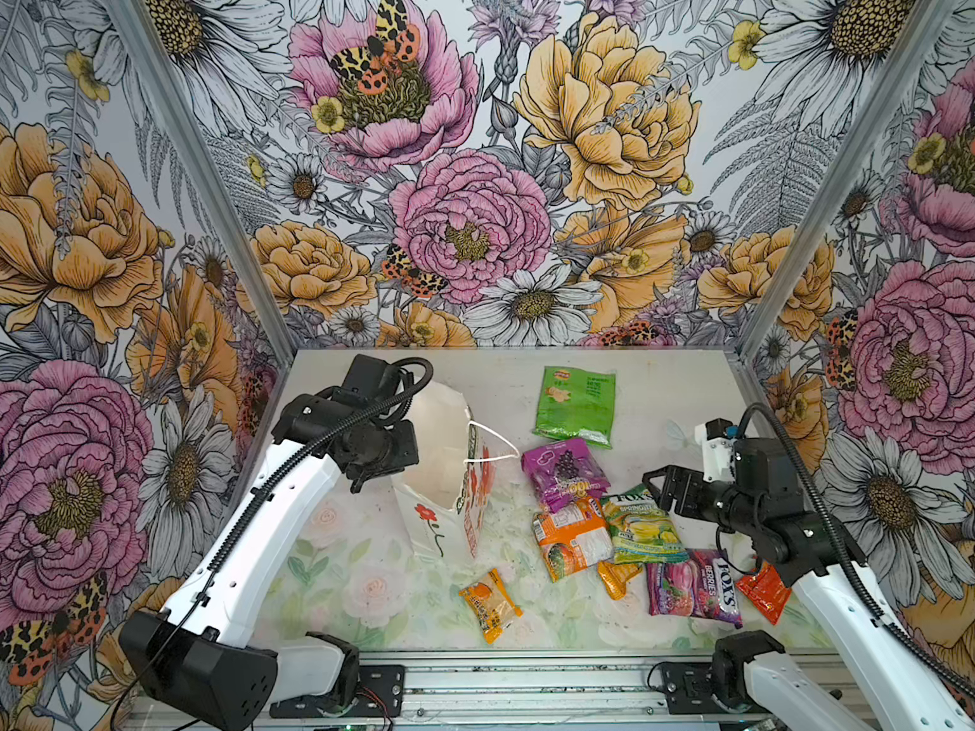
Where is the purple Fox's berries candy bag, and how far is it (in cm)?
(703, 584), 83.0 cm
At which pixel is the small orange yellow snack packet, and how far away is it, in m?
(488, 600), 0.827 m
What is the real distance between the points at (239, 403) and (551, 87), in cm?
87.5
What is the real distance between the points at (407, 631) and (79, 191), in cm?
79.8
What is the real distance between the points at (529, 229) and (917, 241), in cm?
66.3
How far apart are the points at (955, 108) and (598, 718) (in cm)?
105.8
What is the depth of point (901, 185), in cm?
80.6
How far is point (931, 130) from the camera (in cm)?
75.0
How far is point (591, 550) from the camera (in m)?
0.88
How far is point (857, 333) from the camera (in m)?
0.91
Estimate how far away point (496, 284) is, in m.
1.11
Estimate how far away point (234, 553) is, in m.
0.42
